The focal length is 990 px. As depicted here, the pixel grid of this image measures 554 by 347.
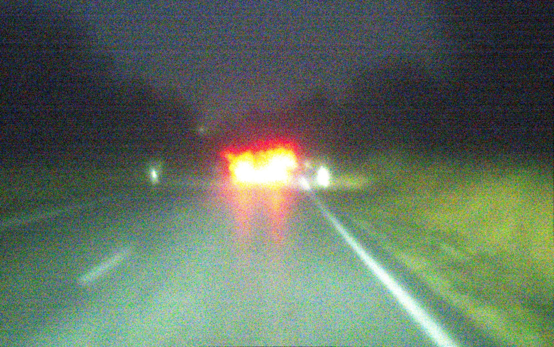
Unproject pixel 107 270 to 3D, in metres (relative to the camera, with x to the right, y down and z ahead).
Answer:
(-2.24, 1.33, 13.20)

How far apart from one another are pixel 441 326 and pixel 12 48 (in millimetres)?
40648

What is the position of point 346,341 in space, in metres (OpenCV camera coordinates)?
(0.59, 1.41, 8.18)

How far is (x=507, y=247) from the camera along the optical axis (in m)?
17.5

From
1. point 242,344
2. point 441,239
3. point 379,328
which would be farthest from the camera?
point 441,239

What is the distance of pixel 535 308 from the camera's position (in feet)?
33.6

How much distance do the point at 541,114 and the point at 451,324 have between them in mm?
17245

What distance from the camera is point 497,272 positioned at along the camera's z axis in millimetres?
13724

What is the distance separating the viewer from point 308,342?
810cm

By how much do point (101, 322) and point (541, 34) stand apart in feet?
60.2

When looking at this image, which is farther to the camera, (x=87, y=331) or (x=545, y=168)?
(x=545, y=168)

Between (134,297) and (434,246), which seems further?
(434,246)

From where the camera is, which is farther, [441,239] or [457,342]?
[441,239]

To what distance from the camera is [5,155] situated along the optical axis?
4162 cm

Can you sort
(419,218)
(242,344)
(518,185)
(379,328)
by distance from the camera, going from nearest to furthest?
(242,344) → (379,328) → (518,185) → (419,218)

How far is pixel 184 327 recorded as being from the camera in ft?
28.5

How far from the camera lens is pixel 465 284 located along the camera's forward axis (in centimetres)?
1237

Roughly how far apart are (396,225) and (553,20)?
6246 mm

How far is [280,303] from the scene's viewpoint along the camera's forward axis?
10142 mm

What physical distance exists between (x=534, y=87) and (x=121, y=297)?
59.9 feet

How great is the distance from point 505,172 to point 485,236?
23.1 feet

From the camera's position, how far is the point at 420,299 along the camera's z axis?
426 inches

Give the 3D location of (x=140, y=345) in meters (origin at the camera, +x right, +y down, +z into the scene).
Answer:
(-1.09, 1.41, 8.03)
